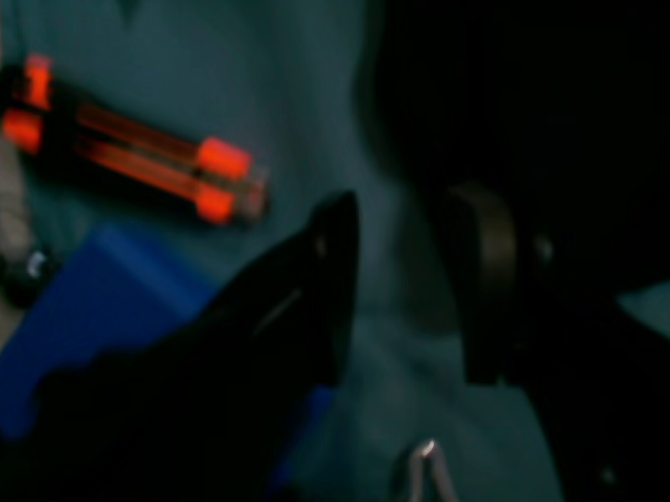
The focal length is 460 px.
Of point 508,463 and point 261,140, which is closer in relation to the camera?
point 508,463

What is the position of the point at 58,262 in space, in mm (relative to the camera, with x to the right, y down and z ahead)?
(-123, 6, 234)

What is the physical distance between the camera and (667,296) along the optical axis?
145 millimetres

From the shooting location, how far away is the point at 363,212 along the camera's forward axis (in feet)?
0.638

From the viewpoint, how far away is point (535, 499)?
0.540ft

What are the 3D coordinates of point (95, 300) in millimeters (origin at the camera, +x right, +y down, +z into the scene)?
(-93, 20, 202)

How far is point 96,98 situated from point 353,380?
17.5cm

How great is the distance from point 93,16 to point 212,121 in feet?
0.298

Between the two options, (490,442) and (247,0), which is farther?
(247,0)

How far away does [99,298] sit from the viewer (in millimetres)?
201

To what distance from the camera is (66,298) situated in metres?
0.206

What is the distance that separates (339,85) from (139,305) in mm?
121

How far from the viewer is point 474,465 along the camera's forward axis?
0.175m

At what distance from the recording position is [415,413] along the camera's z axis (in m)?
0.185

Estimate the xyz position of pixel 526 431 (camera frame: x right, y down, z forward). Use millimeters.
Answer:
(75, 71, 166)

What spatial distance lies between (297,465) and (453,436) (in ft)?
0.242

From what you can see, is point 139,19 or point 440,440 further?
point 139,19

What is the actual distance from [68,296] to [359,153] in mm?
132

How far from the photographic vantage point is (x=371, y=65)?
19.3 centimetres

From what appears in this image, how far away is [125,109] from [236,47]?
65 millimetres

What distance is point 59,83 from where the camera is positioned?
23.9 centimetres
